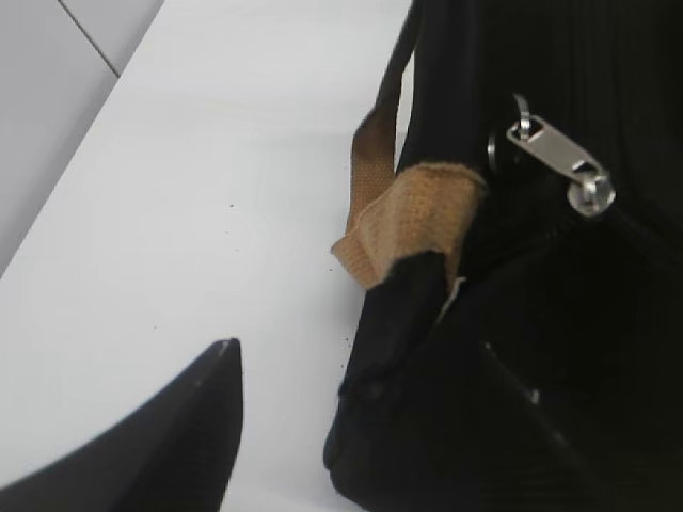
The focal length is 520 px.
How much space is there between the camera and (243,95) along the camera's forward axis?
491mm

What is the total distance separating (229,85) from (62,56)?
174 mm

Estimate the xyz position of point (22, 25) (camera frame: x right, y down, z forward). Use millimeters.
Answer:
(-292, -196, 485)

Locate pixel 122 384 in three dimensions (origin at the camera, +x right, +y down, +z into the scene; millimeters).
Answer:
(-146, 97, 351)

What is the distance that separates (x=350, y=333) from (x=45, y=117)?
0.381 m

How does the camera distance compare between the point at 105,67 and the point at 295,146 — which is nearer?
the point at 295,146

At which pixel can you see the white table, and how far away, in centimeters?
(213, 160), 45.3 centimeters

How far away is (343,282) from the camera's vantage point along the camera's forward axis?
348 millimetres

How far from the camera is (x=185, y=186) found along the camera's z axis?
0.446 m

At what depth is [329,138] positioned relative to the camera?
431 millimetres

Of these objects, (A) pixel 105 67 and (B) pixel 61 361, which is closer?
(B) pixel 61 361

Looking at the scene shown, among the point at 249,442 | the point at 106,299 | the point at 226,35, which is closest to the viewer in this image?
the point at 249,442

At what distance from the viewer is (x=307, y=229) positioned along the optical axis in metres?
0.383

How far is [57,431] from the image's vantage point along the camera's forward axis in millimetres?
345

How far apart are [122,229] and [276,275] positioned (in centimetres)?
15.5

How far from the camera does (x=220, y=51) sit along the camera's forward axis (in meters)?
0.540

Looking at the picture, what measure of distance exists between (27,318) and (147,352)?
0.121 meters

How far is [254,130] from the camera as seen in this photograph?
461mm
